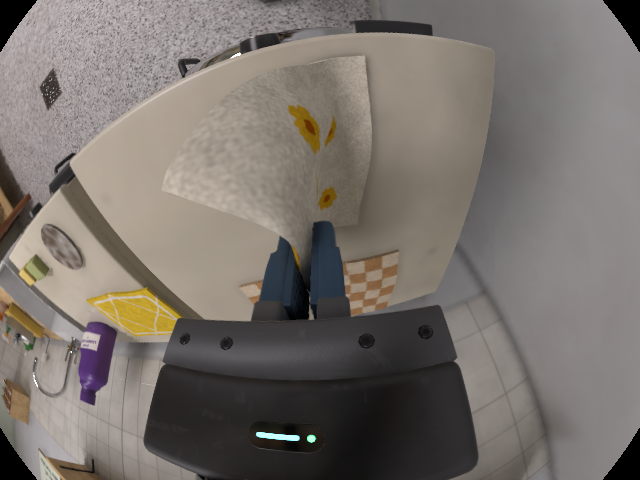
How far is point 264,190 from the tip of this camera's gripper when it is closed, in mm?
60

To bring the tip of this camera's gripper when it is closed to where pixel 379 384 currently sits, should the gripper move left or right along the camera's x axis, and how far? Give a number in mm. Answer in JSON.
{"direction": "right", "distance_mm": 20}

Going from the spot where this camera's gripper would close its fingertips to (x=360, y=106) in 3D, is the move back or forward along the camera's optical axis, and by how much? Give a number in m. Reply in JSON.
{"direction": "forward", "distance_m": 0.070}

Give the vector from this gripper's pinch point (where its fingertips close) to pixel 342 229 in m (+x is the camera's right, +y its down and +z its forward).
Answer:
(0.038, -0.020, 0.199)

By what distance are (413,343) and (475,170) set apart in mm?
347

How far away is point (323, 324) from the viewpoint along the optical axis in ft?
0.210

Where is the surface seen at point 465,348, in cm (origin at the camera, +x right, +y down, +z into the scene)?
(38.2, 28.5, 45.2)

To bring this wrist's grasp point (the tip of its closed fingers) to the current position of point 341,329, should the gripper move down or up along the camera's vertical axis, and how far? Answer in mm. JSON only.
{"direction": "down", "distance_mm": 22}

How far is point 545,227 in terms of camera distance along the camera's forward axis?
0.293 meters

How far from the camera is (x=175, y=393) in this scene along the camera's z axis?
4.7 centimetres

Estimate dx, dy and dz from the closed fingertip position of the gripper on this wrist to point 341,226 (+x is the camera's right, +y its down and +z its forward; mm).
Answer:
(36, -25, 194)

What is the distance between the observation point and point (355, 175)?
261mm

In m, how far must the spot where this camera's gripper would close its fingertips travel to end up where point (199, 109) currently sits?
0.188

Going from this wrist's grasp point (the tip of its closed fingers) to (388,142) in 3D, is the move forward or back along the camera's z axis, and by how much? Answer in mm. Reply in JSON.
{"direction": "forward", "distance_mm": 110}

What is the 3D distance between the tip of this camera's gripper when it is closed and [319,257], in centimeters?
3.6

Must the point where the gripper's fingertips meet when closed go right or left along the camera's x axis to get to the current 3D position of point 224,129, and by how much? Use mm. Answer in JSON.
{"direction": "left", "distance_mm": 34}

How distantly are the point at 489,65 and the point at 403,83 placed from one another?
14.1cm

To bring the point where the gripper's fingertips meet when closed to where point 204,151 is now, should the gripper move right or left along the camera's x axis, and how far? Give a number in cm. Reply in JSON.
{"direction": "left", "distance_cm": 3.8}

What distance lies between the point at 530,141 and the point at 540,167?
0.186 feet

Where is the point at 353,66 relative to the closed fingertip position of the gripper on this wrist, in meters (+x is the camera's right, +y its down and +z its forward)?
(0.037, -0.172, 0.038)
